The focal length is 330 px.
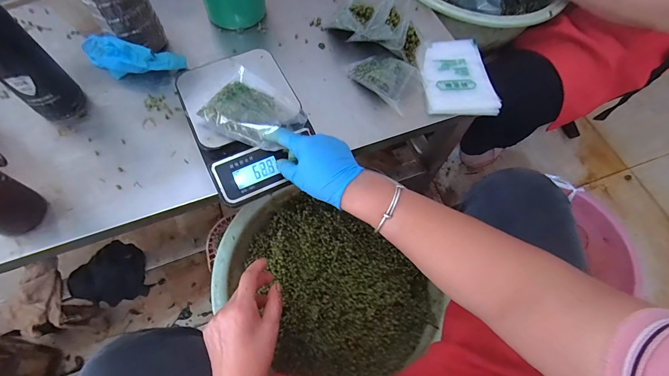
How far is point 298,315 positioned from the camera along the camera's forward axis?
1.608 ft

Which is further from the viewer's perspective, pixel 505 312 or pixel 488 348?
pixel 488 348

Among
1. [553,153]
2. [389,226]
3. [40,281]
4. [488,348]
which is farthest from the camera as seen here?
[553,153]

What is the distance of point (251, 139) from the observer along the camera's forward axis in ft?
1.34

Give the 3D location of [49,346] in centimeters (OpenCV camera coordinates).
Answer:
(-64.0, 35.5, 73.8)

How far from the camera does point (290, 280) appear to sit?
1.683 feet

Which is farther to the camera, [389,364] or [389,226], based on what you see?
[389,364]

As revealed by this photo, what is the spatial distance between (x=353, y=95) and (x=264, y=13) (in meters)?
0.25

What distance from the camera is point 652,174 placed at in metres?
1.05

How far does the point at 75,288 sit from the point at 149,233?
27.0 centimetres

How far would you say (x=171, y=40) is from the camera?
1.910 feet

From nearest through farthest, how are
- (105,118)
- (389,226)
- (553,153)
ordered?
(389,226) < (105,118) < (553,153)

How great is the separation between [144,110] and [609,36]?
30.83 inches

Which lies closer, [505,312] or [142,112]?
[505,312]

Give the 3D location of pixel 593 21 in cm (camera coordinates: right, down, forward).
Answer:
(45.6, -29.3, 58.6)

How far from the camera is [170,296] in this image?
0.80 meters

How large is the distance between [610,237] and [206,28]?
40.94 inches

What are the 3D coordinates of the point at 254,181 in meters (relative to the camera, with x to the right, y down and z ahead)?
(-0.108, -0.009, 0.446)

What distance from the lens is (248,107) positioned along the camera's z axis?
41.8 cm

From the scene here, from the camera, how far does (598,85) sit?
0.65m

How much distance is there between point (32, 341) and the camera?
28.58 inches

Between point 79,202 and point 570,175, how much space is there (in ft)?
4.11

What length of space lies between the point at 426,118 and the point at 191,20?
46.6 centimetres
